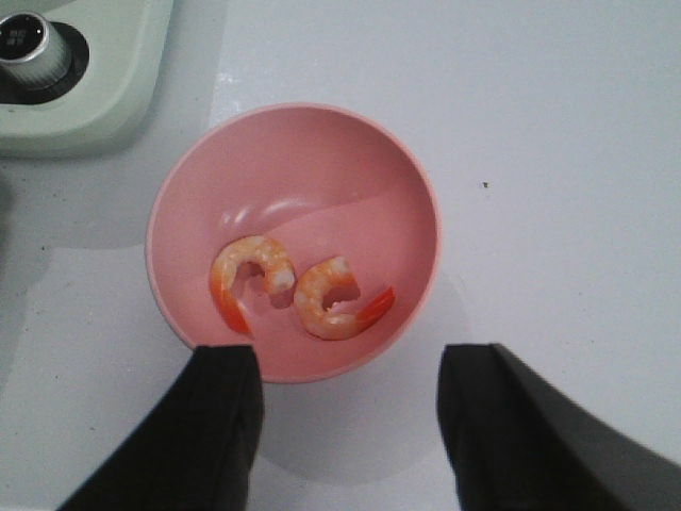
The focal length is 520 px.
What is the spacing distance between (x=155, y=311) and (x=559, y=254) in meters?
0.22

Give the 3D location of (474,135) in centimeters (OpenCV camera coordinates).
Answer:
(7.7, -6.4, 31.0)

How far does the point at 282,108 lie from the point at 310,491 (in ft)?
0.61

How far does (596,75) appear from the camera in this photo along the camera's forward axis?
320 mm

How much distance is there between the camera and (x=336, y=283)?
26.9 cm

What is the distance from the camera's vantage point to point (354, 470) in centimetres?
25.4

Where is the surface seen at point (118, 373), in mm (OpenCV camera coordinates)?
(-119, 68, 275)

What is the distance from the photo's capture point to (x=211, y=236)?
0.27 metres

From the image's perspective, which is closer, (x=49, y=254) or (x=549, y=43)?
(x=49, y=254)

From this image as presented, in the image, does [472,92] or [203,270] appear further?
[472,92]

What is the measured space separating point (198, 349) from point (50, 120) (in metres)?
0.21

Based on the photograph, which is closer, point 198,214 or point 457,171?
point 198,214

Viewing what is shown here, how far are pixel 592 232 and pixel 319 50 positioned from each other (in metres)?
0.20

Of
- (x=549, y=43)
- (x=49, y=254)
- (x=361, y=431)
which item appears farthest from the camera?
(x=549, y=43)

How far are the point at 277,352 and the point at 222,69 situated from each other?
0.616 ft

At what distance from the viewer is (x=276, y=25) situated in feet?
1.13

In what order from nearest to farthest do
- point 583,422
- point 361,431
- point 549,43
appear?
point 583,422, point 361,431, point 549,43

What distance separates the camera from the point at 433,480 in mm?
251

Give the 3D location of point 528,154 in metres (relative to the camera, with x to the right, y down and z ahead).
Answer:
(0.107, -0.052, 0.304)

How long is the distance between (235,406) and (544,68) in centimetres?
30.6

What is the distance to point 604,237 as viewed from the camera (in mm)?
286

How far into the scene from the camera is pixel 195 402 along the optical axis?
88 millimetres

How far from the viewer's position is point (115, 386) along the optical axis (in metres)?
0.27
